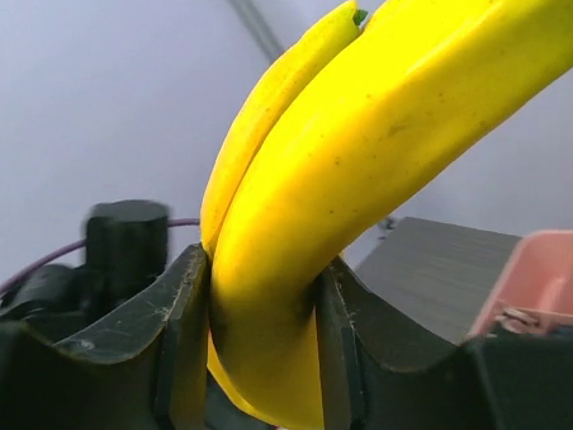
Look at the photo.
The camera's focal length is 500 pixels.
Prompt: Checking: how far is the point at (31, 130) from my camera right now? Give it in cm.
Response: 73.6 cm, roughly.

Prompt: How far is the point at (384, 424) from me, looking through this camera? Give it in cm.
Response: Its depth is about 6.4 cm.

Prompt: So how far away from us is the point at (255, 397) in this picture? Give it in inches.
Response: Looks like 5.9 in.

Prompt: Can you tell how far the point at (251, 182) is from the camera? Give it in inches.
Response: Roughly 4.4 in from the viewpoint.

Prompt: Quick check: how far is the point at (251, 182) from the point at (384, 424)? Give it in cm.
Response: About 6.2 cm.

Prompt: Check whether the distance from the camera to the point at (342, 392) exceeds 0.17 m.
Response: no

